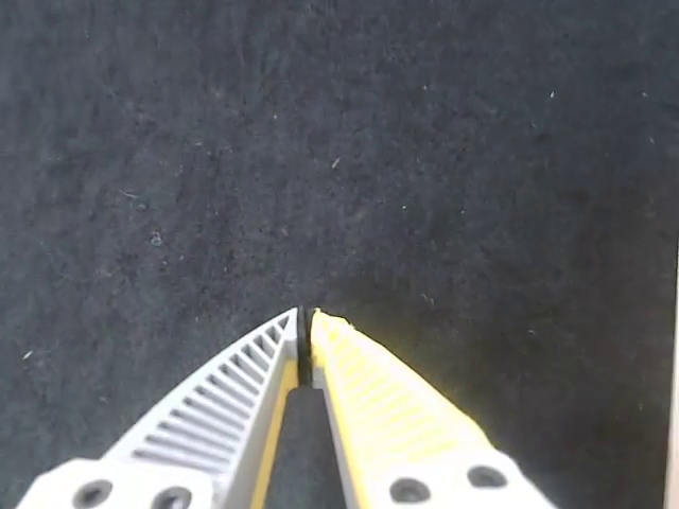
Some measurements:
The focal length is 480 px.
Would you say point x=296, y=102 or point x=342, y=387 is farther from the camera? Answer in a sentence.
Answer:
Point x=296, y=102, it's more distant.
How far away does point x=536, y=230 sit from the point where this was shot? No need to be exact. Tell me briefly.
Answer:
6 inches or so.
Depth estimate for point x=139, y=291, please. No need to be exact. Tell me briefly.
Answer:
Roughly 6 inches.
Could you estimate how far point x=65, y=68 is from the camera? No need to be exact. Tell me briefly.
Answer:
Looks like 7 inches.
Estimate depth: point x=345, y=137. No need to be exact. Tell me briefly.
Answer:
6 inches.
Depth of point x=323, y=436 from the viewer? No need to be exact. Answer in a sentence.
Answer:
It's about 6 inches away.
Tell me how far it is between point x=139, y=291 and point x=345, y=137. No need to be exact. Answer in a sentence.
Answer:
I get 3 inches.
